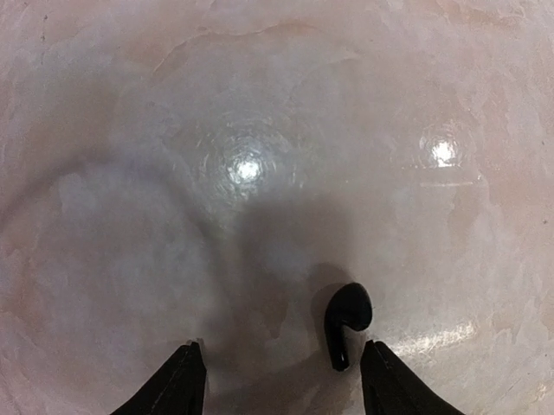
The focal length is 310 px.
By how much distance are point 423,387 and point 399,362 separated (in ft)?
0.044

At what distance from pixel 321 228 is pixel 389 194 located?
26 millimetres

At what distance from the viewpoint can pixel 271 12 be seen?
0.327ft

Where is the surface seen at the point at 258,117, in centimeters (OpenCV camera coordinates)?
(-0.7, -3.0, 9.9)

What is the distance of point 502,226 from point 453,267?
3.0 cm

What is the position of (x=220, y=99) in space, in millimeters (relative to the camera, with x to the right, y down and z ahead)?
(-20, -37, 99)

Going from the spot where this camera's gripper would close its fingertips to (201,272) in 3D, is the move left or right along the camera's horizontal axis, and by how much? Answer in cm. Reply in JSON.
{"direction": "left", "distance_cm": 2.7}

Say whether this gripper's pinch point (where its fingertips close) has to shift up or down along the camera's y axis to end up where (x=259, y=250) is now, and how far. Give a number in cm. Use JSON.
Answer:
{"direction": "up", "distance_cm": 3.7}

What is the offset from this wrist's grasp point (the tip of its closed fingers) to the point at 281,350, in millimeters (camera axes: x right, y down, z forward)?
(0, -1, 4)

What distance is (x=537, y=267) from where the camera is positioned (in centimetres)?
10.2

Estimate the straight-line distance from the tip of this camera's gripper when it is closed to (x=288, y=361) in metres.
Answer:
0.006

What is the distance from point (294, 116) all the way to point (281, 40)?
0.030 meters

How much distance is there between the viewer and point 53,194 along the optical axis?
0.096 m

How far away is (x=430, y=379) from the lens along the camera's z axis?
100 millimetres

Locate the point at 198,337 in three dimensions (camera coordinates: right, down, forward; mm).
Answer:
(-28, 45, 98)

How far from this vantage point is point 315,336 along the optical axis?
9.9 centimetres

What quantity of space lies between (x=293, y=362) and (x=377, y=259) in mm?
47

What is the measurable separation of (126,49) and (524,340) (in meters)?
0.214

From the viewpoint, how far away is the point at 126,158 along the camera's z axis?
98 mm

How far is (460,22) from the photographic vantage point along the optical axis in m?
0.102

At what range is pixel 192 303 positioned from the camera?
0.320 ft

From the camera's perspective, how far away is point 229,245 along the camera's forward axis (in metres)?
0.098
